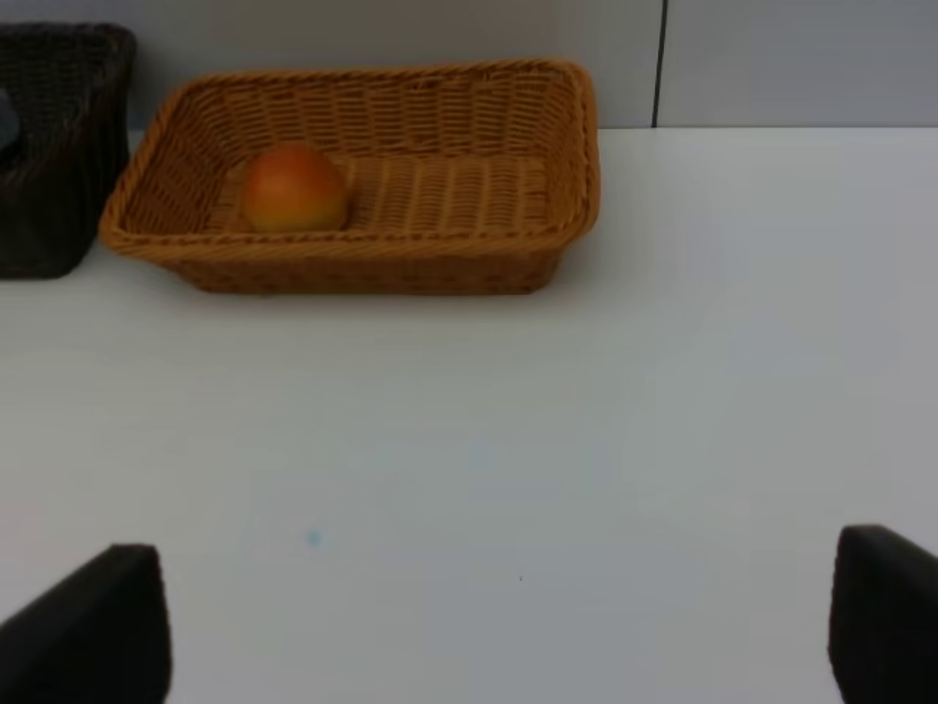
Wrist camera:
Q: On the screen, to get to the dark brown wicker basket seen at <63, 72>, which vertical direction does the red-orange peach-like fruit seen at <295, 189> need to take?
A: up
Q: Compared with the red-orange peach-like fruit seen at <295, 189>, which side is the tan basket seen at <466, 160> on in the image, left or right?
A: right
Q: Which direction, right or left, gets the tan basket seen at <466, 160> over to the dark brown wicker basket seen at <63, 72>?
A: left
